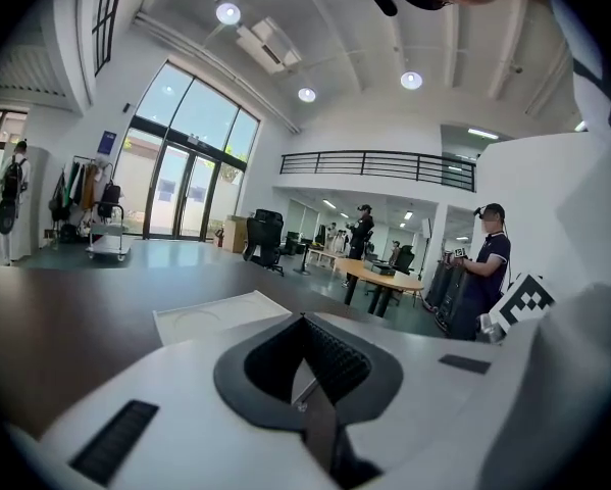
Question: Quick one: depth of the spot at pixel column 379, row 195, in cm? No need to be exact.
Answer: About 401 cm

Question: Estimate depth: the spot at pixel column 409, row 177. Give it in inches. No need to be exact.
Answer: About 138 in

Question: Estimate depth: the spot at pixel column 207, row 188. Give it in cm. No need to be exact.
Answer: About 388 cm

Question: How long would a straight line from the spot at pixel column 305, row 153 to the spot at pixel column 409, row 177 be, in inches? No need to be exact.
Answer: About 139 in

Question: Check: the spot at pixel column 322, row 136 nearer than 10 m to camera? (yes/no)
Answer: Yes

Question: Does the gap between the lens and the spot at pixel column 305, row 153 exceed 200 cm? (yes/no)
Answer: Yes

